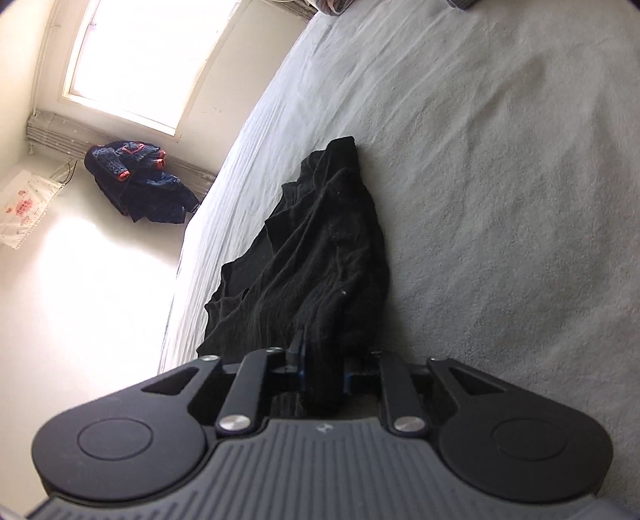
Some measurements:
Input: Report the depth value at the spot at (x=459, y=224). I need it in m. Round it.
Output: roughly 0.12 m
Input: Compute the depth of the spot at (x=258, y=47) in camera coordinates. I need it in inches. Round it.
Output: roughly 69 in
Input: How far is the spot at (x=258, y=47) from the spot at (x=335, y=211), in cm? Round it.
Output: roughly 229 cm
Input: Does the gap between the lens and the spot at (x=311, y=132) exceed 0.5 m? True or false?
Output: false
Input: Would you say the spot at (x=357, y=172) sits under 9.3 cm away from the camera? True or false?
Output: false
